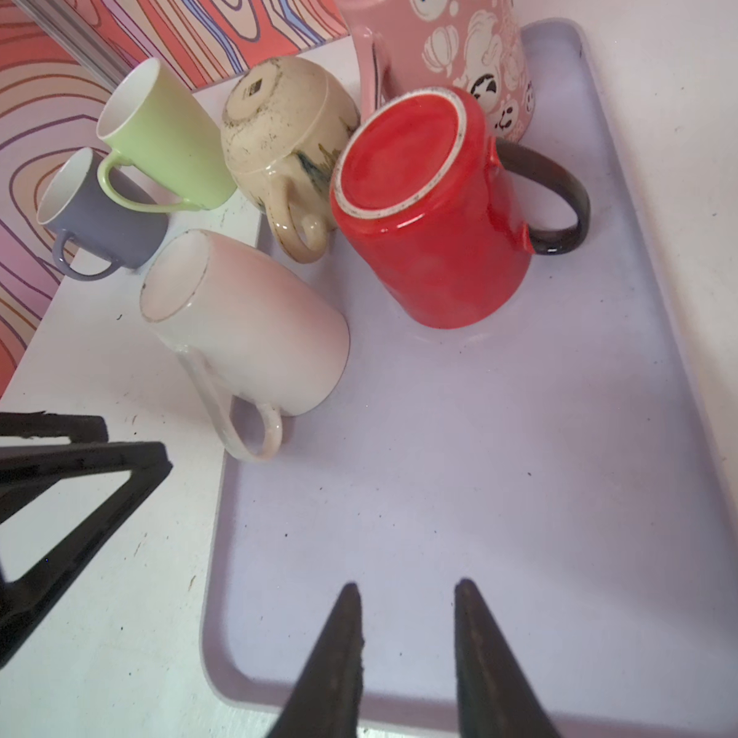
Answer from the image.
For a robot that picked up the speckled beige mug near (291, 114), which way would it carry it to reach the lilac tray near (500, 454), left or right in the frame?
right
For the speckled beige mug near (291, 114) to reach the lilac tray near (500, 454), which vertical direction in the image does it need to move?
down
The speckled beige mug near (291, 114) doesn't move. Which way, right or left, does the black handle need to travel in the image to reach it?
left
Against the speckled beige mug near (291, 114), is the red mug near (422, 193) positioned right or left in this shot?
right
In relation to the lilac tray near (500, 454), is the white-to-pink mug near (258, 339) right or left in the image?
left
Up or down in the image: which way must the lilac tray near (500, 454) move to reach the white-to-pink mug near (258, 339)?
up
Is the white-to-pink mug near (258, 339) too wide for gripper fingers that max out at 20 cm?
no
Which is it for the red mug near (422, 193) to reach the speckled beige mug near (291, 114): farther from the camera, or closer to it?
farther
